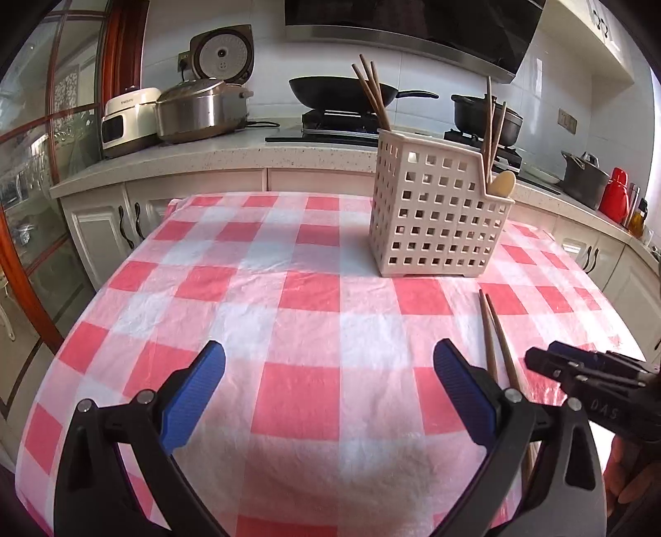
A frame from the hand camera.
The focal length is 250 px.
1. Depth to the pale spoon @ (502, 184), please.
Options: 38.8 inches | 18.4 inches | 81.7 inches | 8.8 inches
8.8 inches
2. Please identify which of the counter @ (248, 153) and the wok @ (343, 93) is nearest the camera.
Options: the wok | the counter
the counter
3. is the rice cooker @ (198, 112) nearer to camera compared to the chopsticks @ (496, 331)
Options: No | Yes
No
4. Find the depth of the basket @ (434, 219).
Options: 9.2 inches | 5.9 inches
9.2 inches
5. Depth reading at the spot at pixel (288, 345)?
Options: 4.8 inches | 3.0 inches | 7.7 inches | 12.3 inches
7.7 inches
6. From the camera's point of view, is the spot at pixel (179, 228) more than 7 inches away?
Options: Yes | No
Yes
